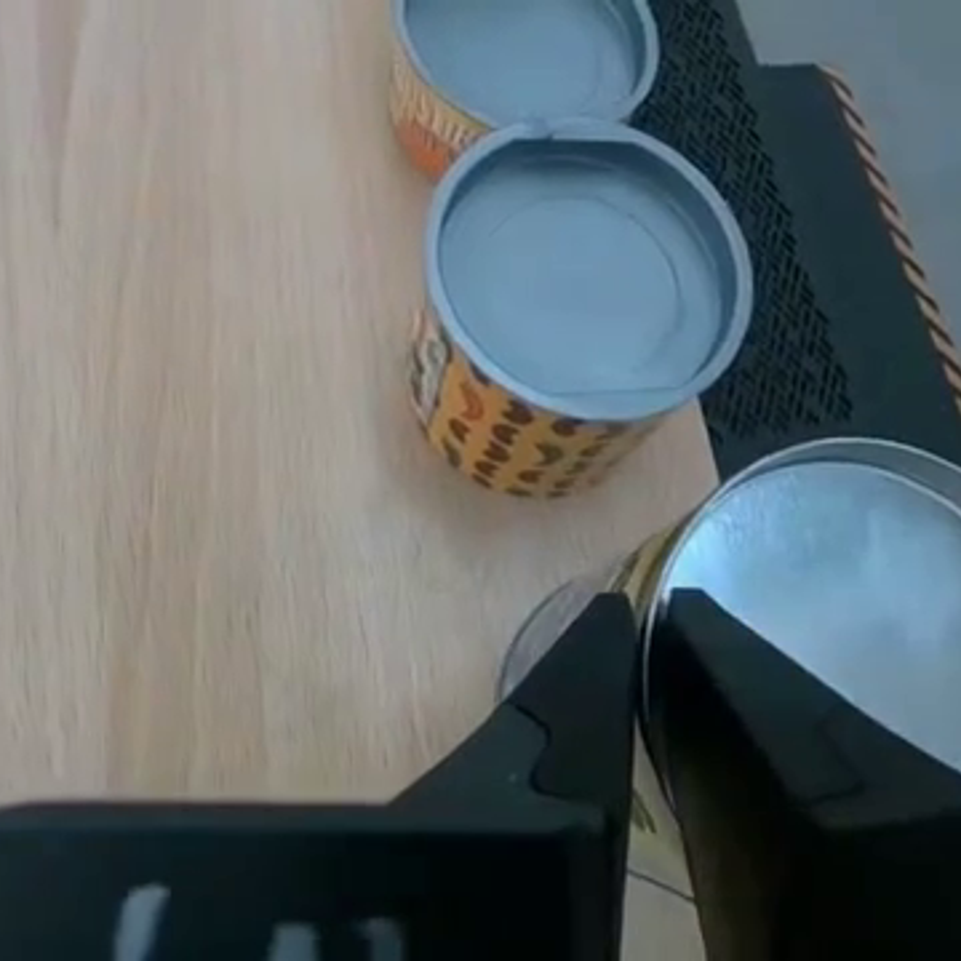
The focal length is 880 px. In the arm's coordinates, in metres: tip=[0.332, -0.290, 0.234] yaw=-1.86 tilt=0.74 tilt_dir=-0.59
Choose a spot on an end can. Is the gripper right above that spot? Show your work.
End can: at (874, 642)
Where the gripper would land: (509, 708)
Gap right in the picture ≈ 0.028 m
Gap up in the picture ≈ 0.001 m
Picture right, in the arm's axes = (cos(yaw), sin(yaw)) = (cos(-1.86), sin(-1.86)) = (-0.285, -0.958)
Picture up, in the arm's axes = (-sin(yaw), cos(yaw)) = (0.958, -0.285)
Move = gap right × picture right + gap up × picture up = 0.028 × (-0.285, -0.958) + 0.001 × (0.958, -0.285) = (-0.007, -0.027) m
Target = tip + move = (0.332, -0.290) + (-0.007, -0.027) = (0.325, -0.317) m
Length of the move = √((-0.007)² + (-0.027)²) = 0.028 m
Lined up (within 0.02 m)? 0.028 ≥ 0.02, so no
